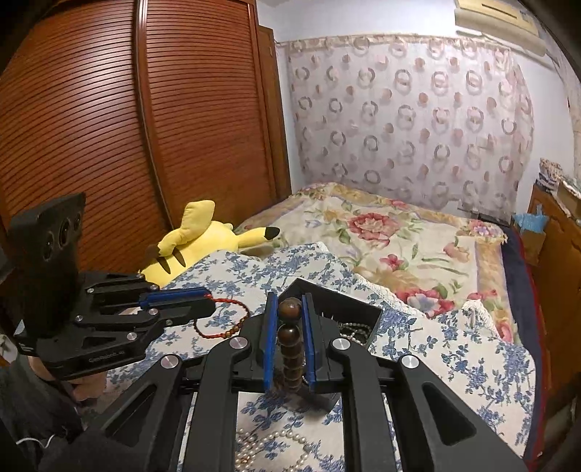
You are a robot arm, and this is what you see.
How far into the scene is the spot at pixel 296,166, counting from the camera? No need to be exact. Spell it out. Two thousand three hundred twelve millimetres.
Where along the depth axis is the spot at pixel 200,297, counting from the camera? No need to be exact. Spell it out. One hundred sixty millimetres.
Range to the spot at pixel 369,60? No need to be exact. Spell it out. One thousand three hundred twenty-nine millimetres.
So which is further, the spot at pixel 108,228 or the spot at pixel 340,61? The spot at pixel 340,61.
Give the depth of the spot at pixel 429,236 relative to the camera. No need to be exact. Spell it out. Nine hundred thirty-eight millimetres.
